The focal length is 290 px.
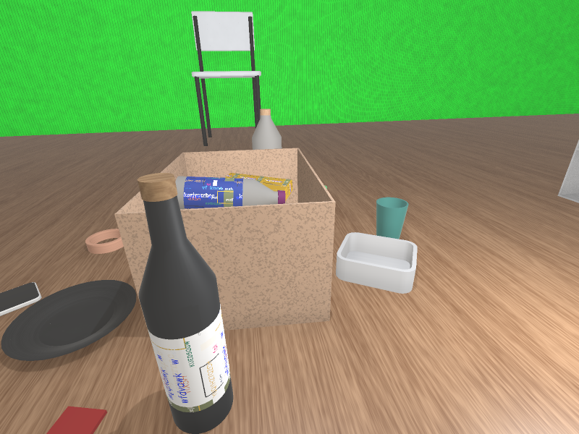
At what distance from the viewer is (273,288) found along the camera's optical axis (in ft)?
1.533

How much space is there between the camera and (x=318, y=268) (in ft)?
1.512

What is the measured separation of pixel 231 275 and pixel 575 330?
562 millimetres

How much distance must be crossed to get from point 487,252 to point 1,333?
98.3 centimetres

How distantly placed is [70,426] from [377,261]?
579 millimetres

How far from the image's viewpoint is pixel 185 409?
328mm

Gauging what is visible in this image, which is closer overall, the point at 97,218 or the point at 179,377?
the point at 179,377

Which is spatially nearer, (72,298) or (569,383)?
(569,383)

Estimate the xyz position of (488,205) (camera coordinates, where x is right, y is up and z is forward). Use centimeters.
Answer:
(65.3, 3.9, 96.8)

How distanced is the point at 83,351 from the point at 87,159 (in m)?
1.607

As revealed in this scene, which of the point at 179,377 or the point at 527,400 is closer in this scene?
the point at 179,377

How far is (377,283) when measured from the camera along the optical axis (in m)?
0.581

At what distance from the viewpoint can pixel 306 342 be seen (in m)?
0.466

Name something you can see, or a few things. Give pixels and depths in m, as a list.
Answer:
- bottle (183, 315): 0.276 m
- tray (378, 255): 0.691 m
- plate (69, 320): 0.516 m

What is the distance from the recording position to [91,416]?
14.26 inches

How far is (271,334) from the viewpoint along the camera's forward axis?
48.2 centimetres

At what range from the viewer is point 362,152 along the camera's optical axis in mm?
1730

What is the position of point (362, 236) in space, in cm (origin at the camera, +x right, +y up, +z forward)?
(17.2, -4.5, 68.9)
